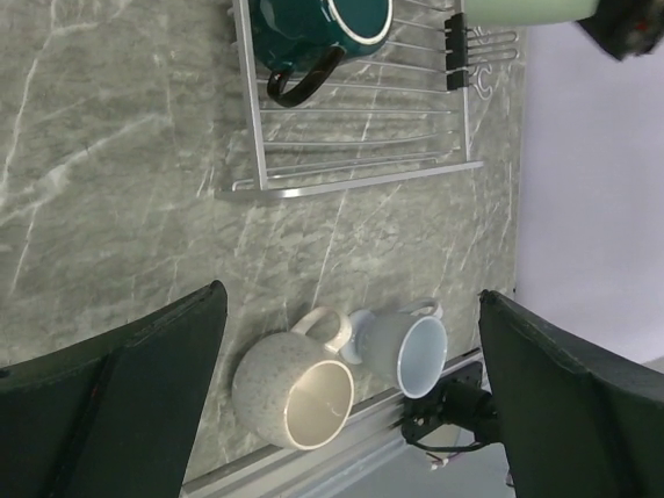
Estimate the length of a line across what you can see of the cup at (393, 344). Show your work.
Real size ≈ 8.4 cm
Endpoints: (388, 313), (402, 392)
Size in the image = √((402 − 388)² + (392 − 313)²) = 80 px
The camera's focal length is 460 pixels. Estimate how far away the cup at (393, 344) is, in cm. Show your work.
Distance = focal length × real size / size in the image = 460 × 8.4 / 80 = 48.3 cm
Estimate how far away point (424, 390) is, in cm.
48.3
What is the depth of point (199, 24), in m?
0.365
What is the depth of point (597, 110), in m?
0.779
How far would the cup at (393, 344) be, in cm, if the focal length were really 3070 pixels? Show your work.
Distance = focal length × real size / size in the image = 3070 × 8.4 / 80 = 322.4 cm
